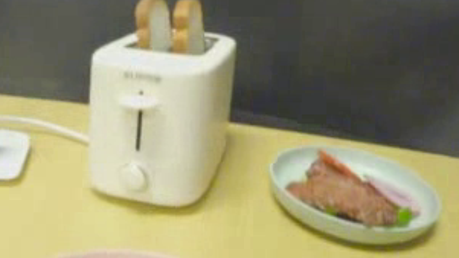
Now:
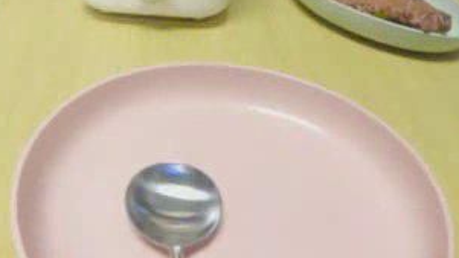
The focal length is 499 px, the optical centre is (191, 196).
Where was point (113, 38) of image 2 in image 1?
[104, 216]
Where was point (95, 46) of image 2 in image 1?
[88, 220]
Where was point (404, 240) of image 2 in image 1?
out of view
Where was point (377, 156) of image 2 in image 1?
out of view
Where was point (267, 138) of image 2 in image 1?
out of view
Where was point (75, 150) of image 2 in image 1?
out of view
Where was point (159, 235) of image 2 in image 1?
out of view
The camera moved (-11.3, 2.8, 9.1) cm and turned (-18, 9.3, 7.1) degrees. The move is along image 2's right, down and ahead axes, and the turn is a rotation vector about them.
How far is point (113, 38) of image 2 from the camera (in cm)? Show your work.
Same point in image 1: (104, 216)
Lens distortion: too large to triangulate
Depth ≈ 36.8 cm
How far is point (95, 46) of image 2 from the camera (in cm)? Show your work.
Same point in image 1: (88, 220)
Lens distortion: too large to triangulate
Depth ≈ 35.7 cm
